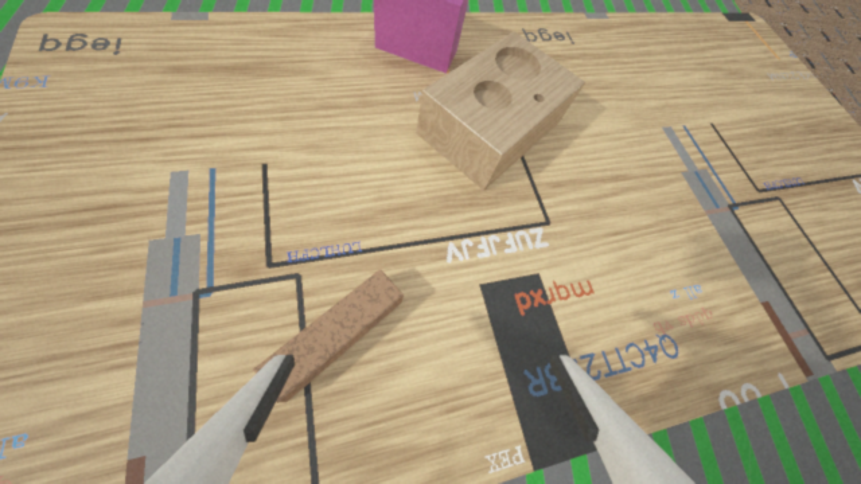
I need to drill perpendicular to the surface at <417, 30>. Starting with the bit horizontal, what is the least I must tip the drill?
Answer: 0°
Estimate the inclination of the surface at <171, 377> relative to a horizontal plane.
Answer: 0°
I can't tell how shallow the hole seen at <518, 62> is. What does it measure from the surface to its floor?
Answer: 0.7 cm
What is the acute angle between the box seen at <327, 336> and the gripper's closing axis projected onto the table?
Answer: 43°
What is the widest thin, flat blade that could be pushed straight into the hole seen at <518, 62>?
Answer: 3.2 cm
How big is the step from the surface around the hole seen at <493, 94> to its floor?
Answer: 0.8 cm
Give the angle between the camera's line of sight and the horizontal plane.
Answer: 64°
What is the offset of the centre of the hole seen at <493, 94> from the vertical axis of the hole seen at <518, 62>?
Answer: 3.9 cm
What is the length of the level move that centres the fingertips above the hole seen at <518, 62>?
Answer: 20.8 cm
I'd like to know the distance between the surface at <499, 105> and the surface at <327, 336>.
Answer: 17.6 cm
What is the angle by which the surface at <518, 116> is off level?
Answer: 0°
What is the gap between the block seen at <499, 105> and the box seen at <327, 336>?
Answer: 9.3 cm
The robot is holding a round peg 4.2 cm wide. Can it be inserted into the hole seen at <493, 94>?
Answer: no
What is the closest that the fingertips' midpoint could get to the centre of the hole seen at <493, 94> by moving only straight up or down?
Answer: 17.0 cm
